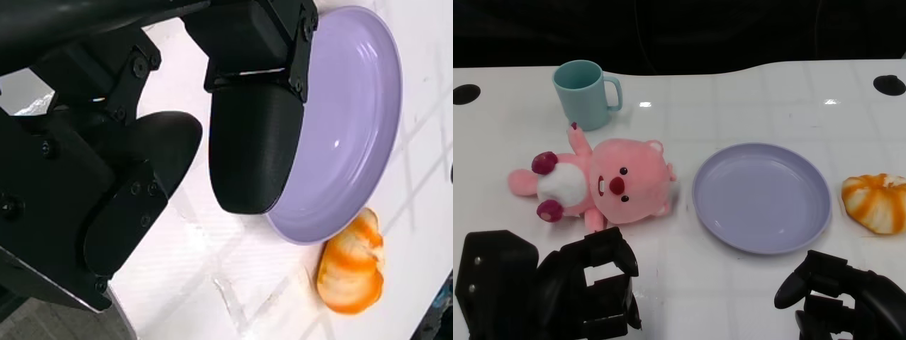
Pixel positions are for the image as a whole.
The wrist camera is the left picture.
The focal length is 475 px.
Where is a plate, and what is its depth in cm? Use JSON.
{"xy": [354, 125], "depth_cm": 45.5}
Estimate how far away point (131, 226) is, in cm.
10.7
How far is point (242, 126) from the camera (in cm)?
11.9
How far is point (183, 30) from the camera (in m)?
0.29
